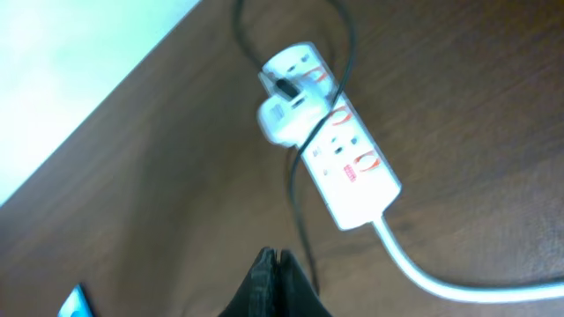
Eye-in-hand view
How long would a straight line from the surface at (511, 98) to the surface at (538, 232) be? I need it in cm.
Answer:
Somewhere around 11.5 centimeters.
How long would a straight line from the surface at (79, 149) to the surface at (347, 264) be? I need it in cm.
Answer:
Somewhere around 53.4 centimeters.
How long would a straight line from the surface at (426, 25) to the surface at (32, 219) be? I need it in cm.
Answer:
Somewhere around 77.1 centimeters.
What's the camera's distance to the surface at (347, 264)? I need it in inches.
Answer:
Depth: 11.5 inches.
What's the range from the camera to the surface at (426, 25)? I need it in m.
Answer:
It's 0.294 meters away.
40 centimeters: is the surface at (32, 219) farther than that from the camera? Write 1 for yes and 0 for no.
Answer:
1
